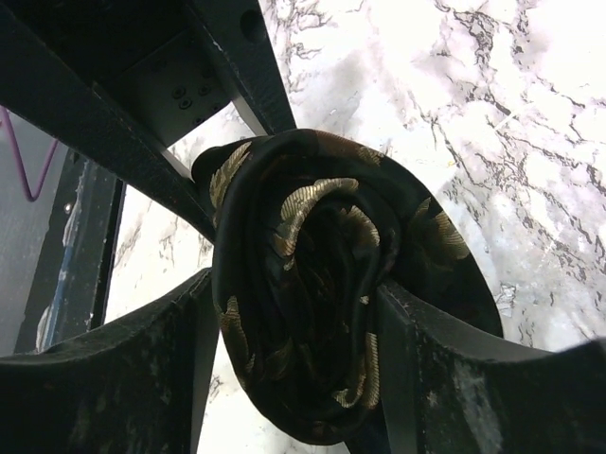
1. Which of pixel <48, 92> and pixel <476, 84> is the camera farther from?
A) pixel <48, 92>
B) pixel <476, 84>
B
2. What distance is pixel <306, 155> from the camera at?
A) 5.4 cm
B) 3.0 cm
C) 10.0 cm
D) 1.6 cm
C
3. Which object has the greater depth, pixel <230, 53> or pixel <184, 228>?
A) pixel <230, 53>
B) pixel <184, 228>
B
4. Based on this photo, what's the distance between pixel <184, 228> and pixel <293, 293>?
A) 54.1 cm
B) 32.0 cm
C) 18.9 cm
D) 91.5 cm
C
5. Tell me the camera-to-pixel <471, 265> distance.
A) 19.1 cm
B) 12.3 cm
B
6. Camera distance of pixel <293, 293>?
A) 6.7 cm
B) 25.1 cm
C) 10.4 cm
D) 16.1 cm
C
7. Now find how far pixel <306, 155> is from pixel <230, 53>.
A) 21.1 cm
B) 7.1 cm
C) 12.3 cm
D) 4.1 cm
D
